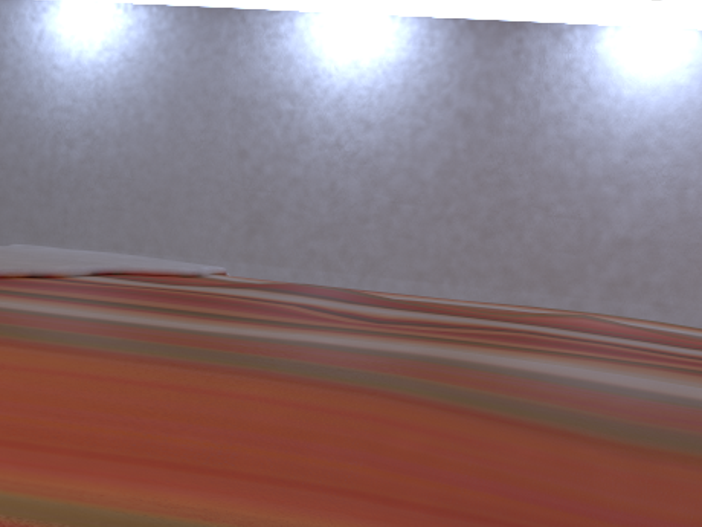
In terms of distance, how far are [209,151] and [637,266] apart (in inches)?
56.5

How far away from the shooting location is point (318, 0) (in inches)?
171

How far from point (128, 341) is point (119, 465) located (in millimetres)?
201

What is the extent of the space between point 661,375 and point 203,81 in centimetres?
324

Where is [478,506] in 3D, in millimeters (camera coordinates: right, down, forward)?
(102, 194, 1080)

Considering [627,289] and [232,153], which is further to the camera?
[232,153]

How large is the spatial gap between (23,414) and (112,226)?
3.41 meters

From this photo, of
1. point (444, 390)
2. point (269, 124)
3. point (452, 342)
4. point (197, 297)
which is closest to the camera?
point (444, 390)

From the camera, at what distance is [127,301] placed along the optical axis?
176cm

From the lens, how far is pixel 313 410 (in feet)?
3.84

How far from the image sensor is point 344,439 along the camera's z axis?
1139mm

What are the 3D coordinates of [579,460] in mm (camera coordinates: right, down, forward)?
(188, 162, 1114)

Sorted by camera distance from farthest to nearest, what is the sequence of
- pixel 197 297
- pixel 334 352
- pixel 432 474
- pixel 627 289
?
pixel 627 289 > pixel 197 297 > pixel 334 352 > pixel 432 474

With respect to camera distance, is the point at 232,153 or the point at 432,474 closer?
the point at 432,474

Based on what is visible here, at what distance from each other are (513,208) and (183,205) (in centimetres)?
110

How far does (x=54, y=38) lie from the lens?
4.63m

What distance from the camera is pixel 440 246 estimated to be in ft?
13.9

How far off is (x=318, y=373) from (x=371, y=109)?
312 cm

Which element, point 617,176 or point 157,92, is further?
point 157,92

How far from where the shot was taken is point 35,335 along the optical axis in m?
1.33

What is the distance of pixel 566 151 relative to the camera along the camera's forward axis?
13.5 feet

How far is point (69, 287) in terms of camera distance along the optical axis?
1.93 metres

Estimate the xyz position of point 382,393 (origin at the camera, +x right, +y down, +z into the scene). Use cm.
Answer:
(3, 11, 119)
